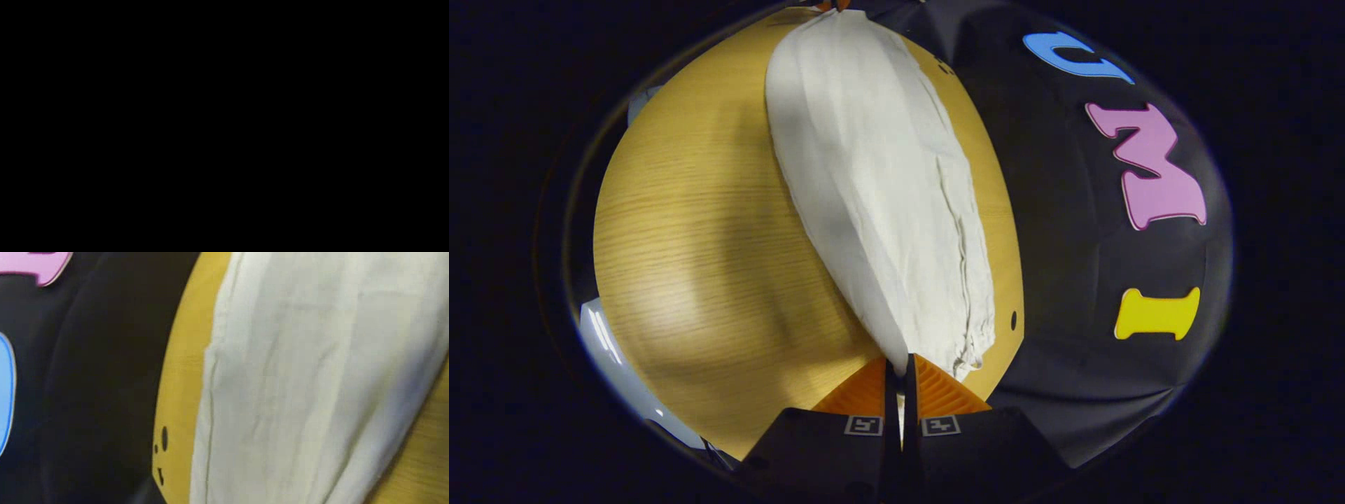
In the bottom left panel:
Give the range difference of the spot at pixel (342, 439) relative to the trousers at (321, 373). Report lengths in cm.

-3.6 centimeters.

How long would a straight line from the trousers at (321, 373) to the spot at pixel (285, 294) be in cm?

10.0 centimeters.

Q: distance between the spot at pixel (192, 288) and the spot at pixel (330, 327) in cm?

53.3 centimeters.

